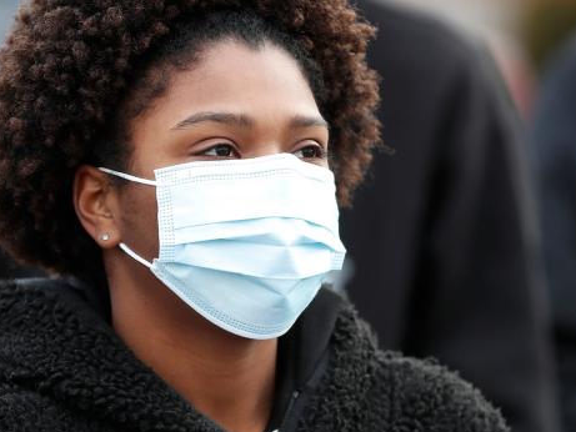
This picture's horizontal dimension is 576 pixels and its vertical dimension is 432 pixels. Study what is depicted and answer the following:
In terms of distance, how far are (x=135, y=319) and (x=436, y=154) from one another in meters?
2.93

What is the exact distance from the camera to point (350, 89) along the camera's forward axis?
20.2ft

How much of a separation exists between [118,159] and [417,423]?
0.61m

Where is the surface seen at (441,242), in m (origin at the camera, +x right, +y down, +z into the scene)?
(0.34, 0.06, 8.67)

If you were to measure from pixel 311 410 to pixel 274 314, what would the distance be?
154 mm

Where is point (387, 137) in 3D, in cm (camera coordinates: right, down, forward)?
(22, -17, 860)

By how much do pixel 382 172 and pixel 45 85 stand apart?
2849 millimetres

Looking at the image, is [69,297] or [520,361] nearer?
[69,297]

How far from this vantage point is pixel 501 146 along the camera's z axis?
8890mm

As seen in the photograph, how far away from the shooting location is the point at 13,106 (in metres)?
5.84

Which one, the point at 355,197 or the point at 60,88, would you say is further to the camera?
the point at 355,197

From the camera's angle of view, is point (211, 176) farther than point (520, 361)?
No

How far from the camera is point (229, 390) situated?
5815 millimetres

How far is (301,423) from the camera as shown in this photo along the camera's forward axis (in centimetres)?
576

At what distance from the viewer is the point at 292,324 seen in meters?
5.92

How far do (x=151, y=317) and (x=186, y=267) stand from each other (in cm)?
13

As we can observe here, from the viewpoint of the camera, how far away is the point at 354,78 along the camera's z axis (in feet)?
20.1

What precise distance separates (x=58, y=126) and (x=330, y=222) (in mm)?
439

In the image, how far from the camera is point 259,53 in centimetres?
574

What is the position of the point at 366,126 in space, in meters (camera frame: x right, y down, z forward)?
(0.13, -0.14, 6.33)

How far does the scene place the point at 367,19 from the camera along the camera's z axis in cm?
875
